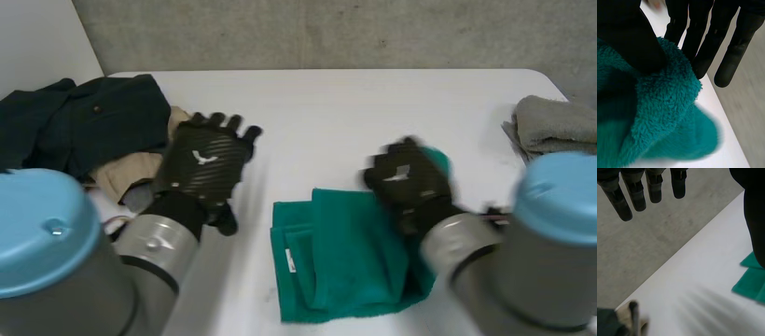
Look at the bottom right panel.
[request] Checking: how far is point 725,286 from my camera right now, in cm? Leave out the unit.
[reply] 31.3
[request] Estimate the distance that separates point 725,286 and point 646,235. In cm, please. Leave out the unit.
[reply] 50.0
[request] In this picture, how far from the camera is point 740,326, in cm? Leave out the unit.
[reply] 22.1
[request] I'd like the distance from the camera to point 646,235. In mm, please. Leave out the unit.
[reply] 707
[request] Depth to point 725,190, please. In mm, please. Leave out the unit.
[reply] 865
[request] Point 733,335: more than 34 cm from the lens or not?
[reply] No
